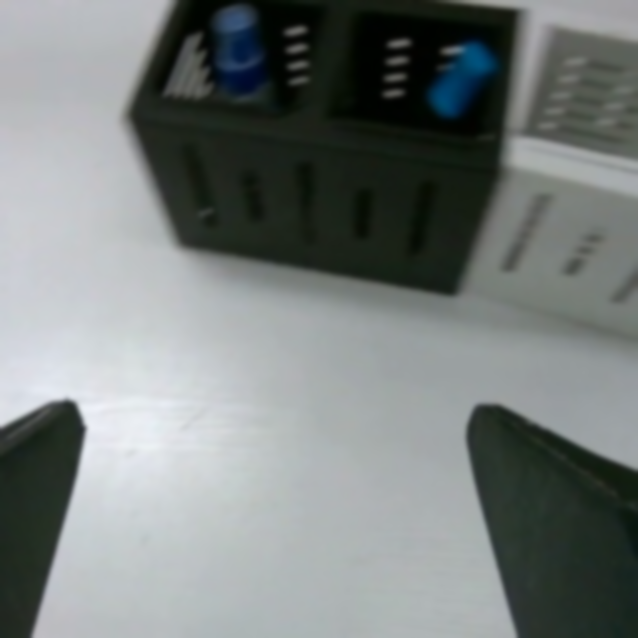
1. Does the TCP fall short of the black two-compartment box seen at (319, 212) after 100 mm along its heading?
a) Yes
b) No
a
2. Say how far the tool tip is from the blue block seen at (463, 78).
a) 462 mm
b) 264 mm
b
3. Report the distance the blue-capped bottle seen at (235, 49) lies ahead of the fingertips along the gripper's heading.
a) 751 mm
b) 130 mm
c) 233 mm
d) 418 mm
c
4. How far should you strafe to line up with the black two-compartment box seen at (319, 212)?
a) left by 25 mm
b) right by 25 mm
b
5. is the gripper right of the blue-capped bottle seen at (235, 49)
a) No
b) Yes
b
